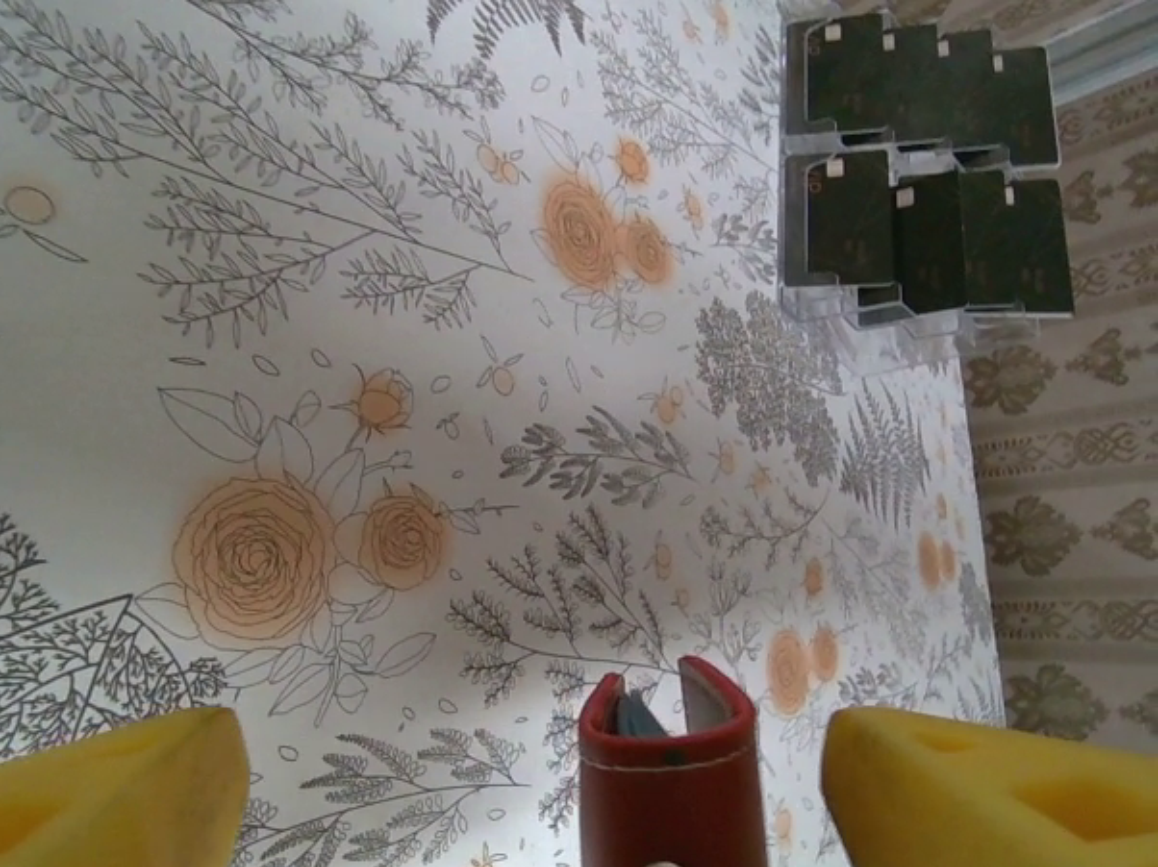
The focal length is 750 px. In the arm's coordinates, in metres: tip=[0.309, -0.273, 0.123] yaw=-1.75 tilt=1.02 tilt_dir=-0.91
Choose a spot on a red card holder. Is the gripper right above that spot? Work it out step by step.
Red card holder: pixel (672, 816)
Where the gripper would land: (207, 699)
Offset right in the image: about 0.040 m
Offset up in the image: about -0.017 m
Image right, in the arm's axes = (cos(yaw), sin(yaw)) = (cos(-1.75), sin(-1.75)) = (-0.178, -0.984)
Image up, in the arm's axes = (-sin(yaw), cos(yaw)) = (0.984, -0.178)
Move = offset right * image right + offset up * image up = 0.040 * (-0.178, -0.984) + (-0.017) * (0.984, -0.178) = (-0.024, -0.036) m
Target = tip + move = (0.309, -0.273) + (-0.024, -0.036) = (0.285, -0.309) m
Length of the move = sqrt((-0.024)^2 + (-0.036)^2) = 0.043 m
Lined up (within 0.02 m)? 0.043 >= 0.02, so no
